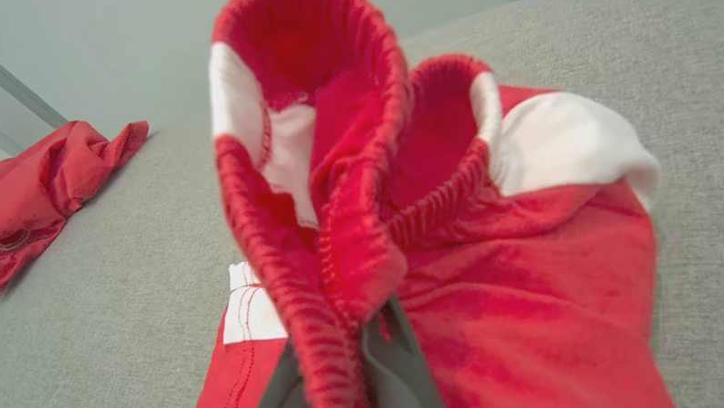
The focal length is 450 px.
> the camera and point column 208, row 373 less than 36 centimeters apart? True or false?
True
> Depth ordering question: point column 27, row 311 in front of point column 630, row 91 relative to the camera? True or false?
False
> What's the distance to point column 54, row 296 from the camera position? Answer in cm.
37.8
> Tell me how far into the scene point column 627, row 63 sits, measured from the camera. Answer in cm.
23.9
